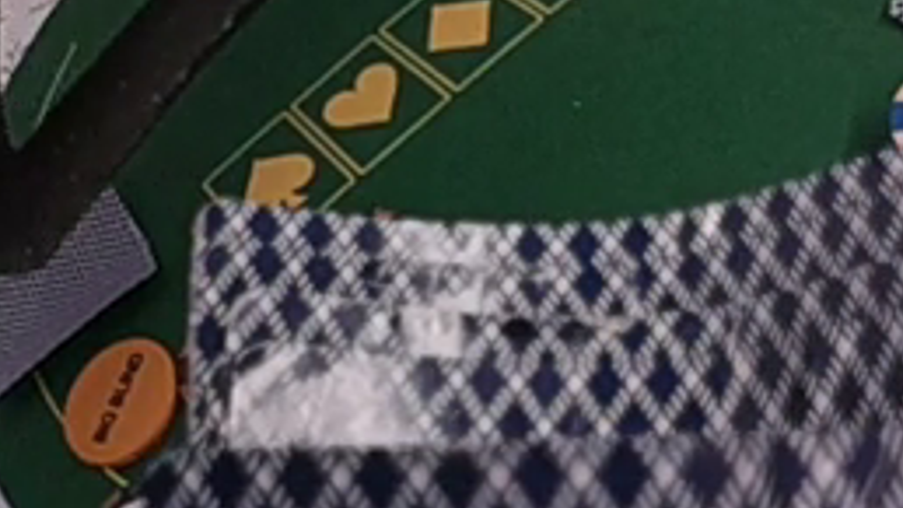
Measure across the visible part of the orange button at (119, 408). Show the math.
Physical size: about 4.7 cm
Endpoints: (100, 468), (142, 341)
Apparent size = sqrt((142 - 100)^2 + (468 - 341)^2) = 134 px
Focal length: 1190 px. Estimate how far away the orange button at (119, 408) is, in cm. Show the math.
Distance from the camera = focal length * physical size / apparent size = 1190 * 4.7 / 134 = 41.7 cm
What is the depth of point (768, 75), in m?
0.38
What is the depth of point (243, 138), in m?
0.45
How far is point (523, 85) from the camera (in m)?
0.41
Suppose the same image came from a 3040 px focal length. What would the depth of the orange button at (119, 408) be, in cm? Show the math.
Distance from the camera = focal length * physical size / apparent size = 3040 * 4.7 / 134 = 106.6 cm
